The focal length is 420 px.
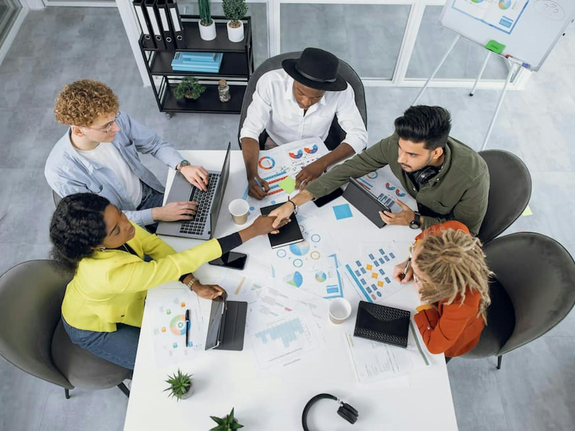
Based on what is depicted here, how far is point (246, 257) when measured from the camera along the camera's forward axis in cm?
187

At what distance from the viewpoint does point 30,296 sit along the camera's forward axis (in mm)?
1808

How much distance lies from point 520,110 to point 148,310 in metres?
3.58

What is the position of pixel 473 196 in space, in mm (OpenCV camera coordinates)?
(834, -85, 1852)

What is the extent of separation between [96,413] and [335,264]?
1586 millimetres

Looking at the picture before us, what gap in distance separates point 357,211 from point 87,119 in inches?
50.1

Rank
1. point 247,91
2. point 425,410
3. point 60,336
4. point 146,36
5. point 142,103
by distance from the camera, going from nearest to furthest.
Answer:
1. point 425,410
2. point 60,336
3. point 247,91
4. point 146,36
5. point 142,103

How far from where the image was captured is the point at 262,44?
145 inches

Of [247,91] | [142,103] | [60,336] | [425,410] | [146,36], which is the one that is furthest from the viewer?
[142,103]

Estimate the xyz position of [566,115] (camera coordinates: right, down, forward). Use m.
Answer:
(2.49, -0.90, 3.68)

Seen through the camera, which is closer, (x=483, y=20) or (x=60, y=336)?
(x=60, y=336)

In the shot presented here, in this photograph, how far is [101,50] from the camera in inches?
160

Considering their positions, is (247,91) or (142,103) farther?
(142,103)

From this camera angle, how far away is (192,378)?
1.57 metres

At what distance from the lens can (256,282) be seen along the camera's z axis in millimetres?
1801

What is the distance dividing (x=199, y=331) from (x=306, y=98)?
4.19ft

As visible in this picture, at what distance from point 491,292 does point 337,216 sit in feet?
2.78

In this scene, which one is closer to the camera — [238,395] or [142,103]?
[238,395]

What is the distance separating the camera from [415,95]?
3786 mm

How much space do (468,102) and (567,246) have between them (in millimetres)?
1528

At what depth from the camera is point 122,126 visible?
2.15m

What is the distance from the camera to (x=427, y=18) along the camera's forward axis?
375 centimetres

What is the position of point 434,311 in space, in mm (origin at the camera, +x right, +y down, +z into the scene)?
(589, 383, 1656)
